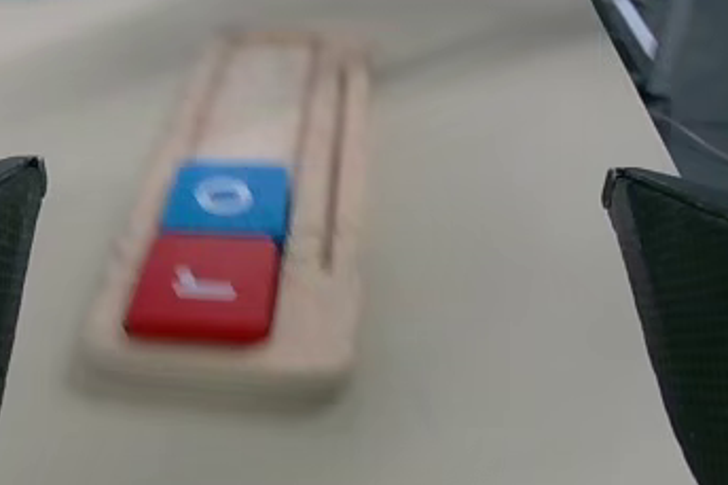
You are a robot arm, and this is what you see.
Prompt: Could you figure out which of the blue block at 219,198 and the red block at 206,291 is farther away?
Response: The blue block.

Prompt: How wide is the red block at 206,291 where the fingers would close on it?
Response: 0.031 m.

